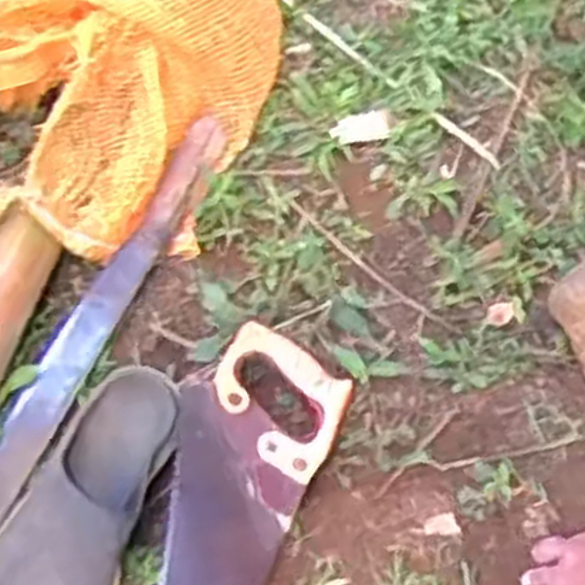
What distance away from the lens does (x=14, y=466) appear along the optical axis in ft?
2.824

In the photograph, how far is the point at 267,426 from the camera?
86.6 cm

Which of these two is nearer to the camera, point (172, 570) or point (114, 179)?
point (172, 570)

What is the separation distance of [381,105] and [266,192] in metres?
0.152

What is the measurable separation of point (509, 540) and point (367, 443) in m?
0.141

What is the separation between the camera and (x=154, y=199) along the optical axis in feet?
3.173

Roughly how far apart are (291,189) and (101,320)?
0.734 ft

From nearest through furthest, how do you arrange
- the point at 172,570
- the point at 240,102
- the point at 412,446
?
the point at 172,570, the point at 412,446, the point at 240,102

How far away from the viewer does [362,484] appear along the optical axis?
0.885 meters

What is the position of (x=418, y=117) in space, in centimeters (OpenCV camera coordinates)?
(12.5, -17.4, 103.7)

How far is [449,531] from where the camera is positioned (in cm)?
86.5

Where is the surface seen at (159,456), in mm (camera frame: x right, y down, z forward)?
(-109, 134, 855)

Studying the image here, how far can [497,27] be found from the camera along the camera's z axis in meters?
1.097

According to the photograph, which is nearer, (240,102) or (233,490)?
(233,490)

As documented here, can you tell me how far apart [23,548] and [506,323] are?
18.01 inches

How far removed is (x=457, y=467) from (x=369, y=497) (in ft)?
0.262

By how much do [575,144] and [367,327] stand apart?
291 millimetres

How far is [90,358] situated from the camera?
36.15 inches

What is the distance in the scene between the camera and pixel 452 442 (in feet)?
2.955

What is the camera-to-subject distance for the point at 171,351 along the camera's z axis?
93.1cm

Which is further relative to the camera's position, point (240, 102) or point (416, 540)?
point (240, 102)

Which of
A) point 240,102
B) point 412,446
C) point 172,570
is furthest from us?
point 240,102

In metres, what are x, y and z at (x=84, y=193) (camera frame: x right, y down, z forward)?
(-0.186, -0.088, 0.928)
